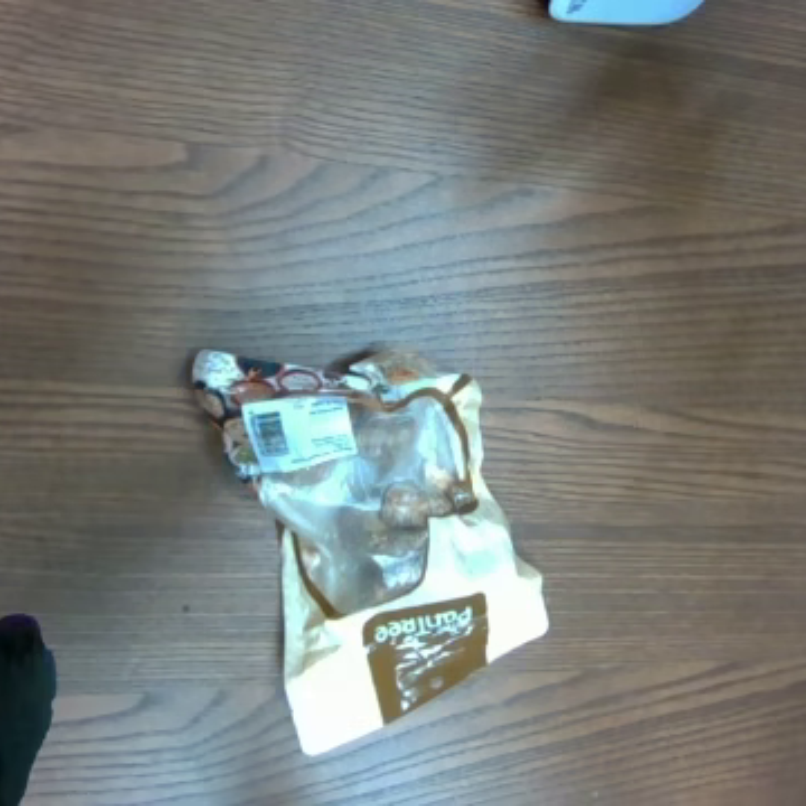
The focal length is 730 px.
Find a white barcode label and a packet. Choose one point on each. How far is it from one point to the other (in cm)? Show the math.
White barcode label: pixel (301, 428), depth ≈ 34.6 cm
Packet: pixel (410, 592), depth ≈ 37.0 cm
Difference across the image ≈ 9.8 cm
Depth difference = 37.0 − 34.6 = 2.4 cm
Total distance = √(difference across the image² + depth difference²) = √(9.8² + 2.4²) = 10.1 cm
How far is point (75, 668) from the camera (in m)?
0.372
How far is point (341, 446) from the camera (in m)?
0.353
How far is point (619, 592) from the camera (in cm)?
44.5
